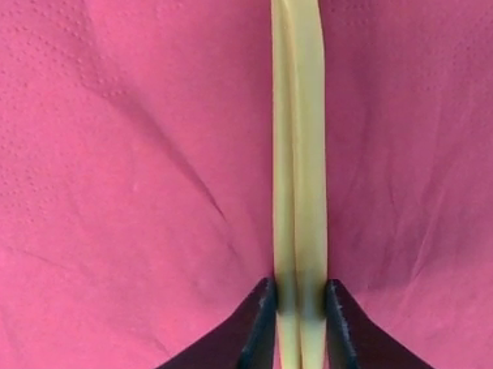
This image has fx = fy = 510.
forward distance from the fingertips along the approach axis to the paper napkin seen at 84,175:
1.0 cm
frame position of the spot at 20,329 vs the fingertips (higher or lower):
lower
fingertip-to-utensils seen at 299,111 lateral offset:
right 0.1 cm
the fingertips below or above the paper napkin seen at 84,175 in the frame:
below
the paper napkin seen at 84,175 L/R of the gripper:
left
